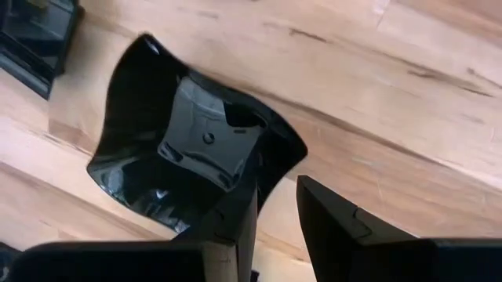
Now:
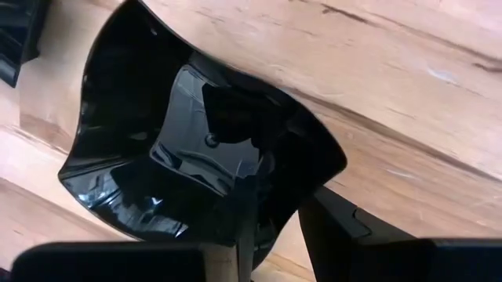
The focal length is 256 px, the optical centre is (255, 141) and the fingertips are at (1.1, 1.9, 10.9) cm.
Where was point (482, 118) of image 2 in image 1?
[421, 115]
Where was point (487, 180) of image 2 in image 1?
[429, 163]
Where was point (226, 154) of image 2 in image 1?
[219, 150]
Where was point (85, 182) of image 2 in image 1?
[106, 175]
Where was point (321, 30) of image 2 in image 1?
[289, 48]
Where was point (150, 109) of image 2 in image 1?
[157, 114]
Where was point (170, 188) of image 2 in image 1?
[175, 179]
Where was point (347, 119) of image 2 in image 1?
[316, 118]
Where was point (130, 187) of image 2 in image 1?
[142, 179]
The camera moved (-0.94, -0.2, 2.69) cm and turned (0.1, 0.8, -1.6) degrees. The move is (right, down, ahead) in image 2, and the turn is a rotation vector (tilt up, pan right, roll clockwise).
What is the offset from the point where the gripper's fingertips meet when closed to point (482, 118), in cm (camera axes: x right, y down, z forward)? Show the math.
Match in image 1: (421, 115)
Lens distortion: small
Without the rotation = (421, 115) rotated by (-0.1, -0.8, 1.6) degrees = (417, 120)
Shift in x = 417 - 482 = -65 px
Pixels from centre = 417 - 255 = 162 px
Depth = (focal length * move right - pixels from centre * move ahead) / shift = (256 * (-0.94) - 162 * 2.69) / (-65) = (-240.64 - 435.78) / (-65) = -676.42 / (-65) = 10.4 cm
Right of the camera ≈ 9.4 cm
Down from the camera ≈ -0.9 cm
From the fingertips = (right, down, depth) - fingertips = (9.4, -0.9, 10.4) - (1.1, 1.9, 10.9) = (8.3, -2.8, -0.5) cm
Would closing now pinch that exact spot? no
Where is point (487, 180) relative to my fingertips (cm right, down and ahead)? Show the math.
Match in image 1: (429, 163)
Lens distortion: small
Without the rotation = (429, 163) rotated by (-0.1, -0.8, 1.6) degrees = (423, 168)
Shift in x = 423 - 487 = -64 px
Pixels from centre = 423 - 255 = 168 px
Depth = (focal length * move right - pixels from centre * move ahead) / shift = (256 * (-0.94) - 168 * 2.69) / (-64) = (-240.64 - 451.92) / (-64) = -692.56 / (-64) = 10.8 cm
Right of the camera = (x - centre x) * depth / focal length = (487 - 255) * 10.8 / 256 = 9.8 cm
Down from the camera = (y - centre y) * depth / focal length = (180 - 141) * 10.8 / 256 = 1.6 cm
From the fingertips = (right, down, depth) - fingertips = (9.8, 1.6, 10.8) - (1.1, 1.9, 10.9) = (8.7, -0.3, -0.1) cm
Would closing now pinch that exact spot? no
